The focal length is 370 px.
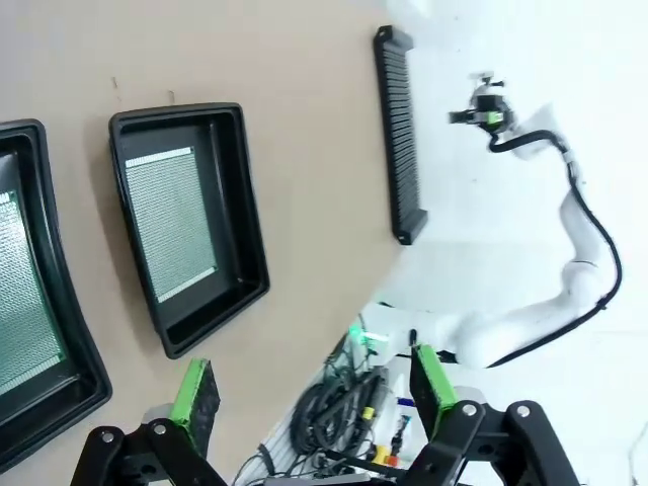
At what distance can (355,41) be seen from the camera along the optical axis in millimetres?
595

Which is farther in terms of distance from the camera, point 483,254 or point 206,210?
point 483,254

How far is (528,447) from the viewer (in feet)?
0.24

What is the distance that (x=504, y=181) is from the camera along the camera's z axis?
1.71 metres

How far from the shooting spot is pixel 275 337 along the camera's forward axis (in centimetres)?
43.3

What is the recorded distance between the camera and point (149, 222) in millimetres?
267

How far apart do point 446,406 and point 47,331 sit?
0.24m

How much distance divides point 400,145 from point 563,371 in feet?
6.43

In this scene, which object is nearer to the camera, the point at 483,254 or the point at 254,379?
the point at 254,379

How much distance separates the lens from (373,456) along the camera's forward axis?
0.96 meters

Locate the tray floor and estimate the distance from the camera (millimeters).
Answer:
(170, 224), 287 millimeters

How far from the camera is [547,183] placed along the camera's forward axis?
1602mm

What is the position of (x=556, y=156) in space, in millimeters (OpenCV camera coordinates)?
(1172, -457, 1534)

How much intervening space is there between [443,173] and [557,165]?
0.61m

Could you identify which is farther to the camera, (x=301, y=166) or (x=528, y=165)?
(x=528, y=165)

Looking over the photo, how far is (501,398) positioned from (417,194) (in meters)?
1.93

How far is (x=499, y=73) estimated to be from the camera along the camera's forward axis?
5.001 feet

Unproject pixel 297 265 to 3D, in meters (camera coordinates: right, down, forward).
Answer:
(-0.032, 0.023, 0.467)
